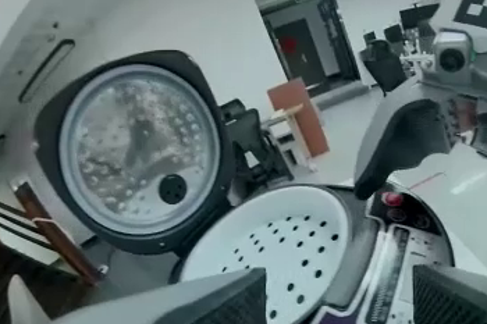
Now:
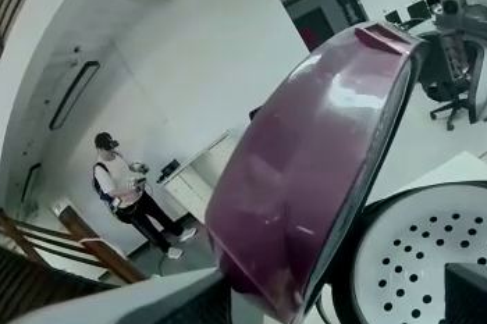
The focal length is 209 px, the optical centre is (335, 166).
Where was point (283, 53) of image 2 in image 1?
[254, 59]
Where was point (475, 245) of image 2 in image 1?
[309, 247]
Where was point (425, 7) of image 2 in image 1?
[399, 31]
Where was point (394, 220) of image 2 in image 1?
[251, 214]
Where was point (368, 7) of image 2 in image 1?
[348, 26]
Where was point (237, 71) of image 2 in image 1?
[207, 71]
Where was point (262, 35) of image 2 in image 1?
[236, 39]
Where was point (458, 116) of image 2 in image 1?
hidden
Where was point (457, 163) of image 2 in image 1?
hidden
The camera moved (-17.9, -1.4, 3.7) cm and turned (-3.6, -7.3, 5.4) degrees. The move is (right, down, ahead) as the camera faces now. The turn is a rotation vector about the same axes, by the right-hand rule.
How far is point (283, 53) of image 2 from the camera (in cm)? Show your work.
Match in image 1: (254, 59)
Lens distortion: too large to triangulate
Depth by eye ~ 218.1 cm
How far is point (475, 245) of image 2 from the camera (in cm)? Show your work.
Match in image 1: (309, 247)
Lens distortion: too large to triangulate
Depth by eye ~ 24.0 cm
